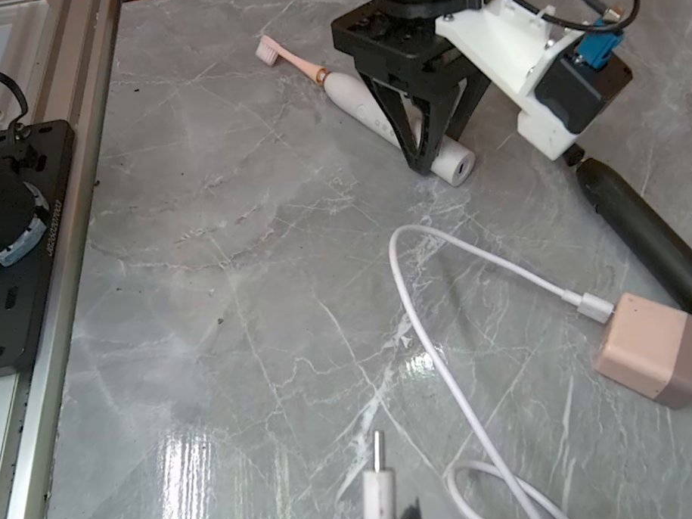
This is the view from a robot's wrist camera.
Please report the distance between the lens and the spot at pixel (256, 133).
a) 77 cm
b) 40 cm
b)
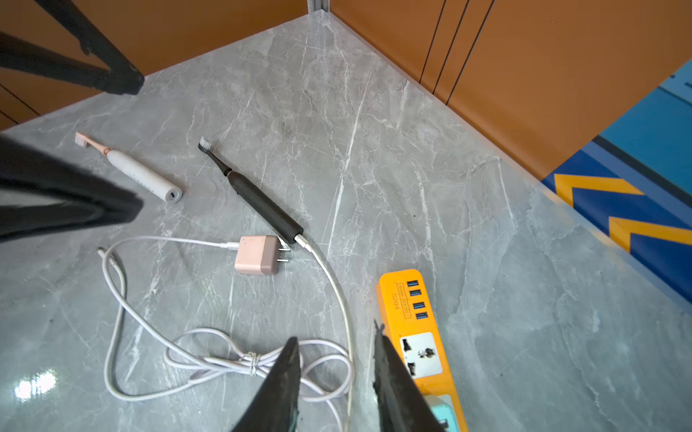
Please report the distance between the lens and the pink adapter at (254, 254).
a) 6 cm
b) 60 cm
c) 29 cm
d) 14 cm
c)
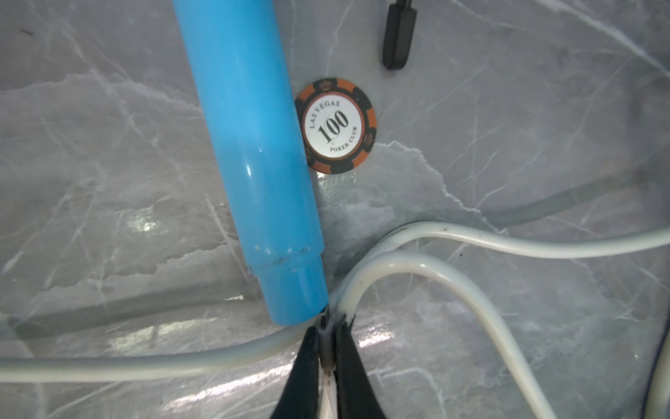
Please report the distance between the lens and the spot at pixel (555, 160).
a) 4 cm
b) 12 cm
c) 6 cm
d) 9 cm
b)
